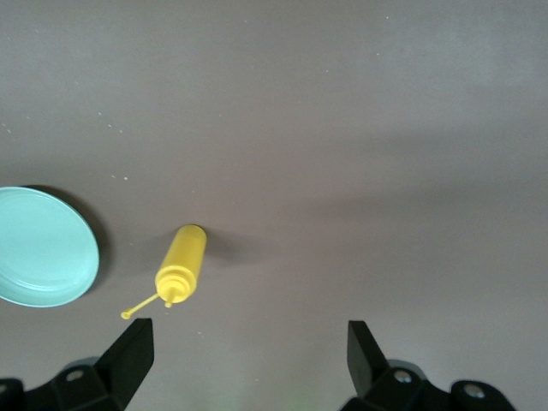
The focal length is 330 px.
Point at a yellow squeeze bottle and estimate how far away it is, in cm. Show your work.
Pixel: (175, 280)
Edge pixels: (158, 271), (191, 293)
Size in pixels = sqrt((191 - 158)^2 + (293 - 271)^2) = 40 px
True size: about 4.7 cm
Distance = focal length * true size / size in pixels = 330 * 4.7 / 40 = 38.8 cm
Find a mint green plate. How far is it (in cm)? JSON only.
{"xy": [48, 244], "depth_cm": 51.2}
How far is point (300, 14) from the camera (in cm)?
43.3
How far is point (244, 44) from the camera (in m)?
0.44
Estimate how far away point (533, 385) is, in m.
0.67
